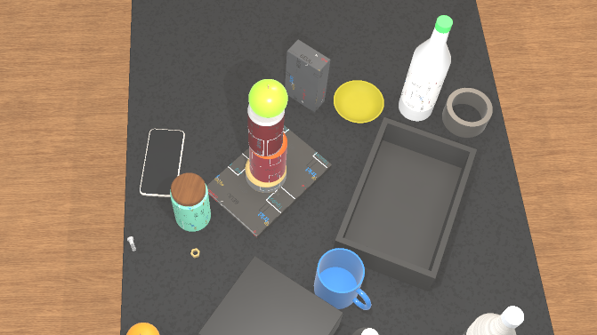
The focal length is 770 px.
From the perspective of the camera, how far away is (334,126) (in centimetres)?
167.8

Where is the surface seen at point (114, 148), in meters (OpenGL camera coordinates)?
(-0.571, 0.058, -2.356)

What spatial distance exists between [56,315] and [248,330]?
3.109 ft

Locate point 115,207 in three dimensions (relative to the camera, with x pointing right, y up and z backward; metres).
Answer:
(-0.546, -0.119, -2.265)

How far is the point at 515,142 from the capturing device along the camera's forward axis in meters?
2.434

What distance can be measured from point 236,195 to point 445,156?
44.8 centimetres

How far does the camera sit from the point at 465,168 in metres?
1.560

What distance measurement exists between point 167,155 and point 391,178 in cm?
47.5

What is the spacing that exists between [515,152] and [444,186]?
884 mm

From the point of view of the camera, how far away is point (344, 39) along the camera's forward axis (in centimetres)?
178.8

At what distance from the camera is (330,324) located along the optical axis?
138.2 centimetres

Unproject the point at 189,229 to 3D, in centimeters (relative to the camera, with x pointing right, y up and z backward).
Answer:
(-21.8, -12.5, -153.3)

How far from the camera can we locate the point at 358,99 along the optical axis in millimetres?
1709

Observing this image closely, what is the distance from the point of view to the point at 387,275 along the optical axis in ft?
4.990

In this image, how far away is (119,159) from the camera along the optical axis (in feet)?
7.677

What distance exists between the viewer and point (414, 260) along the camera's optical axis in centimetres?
154.0
